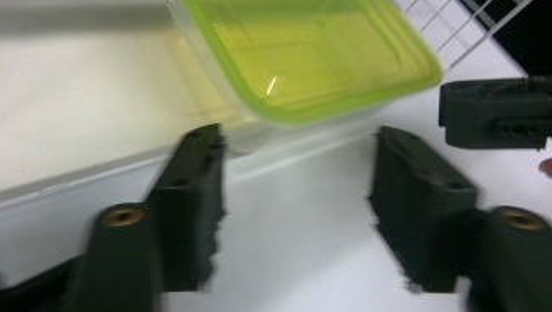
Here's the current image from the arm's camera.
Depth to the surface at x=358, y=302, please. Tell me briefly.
Maybe 19.2 cm.

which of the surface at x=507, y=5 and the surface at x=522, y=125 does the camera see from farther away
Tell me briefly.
The surface at x=507, y=5 is the more distant one.

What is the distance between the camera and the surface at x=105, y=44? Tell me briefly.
It's roughly 18.4 cm from the lens.

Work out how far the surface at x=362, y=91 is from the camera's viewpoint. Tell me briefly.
Close to 18.4 cm.

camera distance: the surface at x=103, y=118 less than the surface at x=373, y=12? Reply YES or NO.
YES

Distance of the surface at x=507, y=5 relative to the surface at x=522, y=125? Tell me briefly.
approx 20.4 cm

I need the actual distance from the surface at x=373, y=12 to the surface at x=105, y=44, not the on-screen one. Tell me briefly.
Around 16.3 cm.

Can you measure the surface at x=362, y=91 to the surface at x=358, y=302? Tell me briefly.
Roughly 10.8 cm in a straight line.

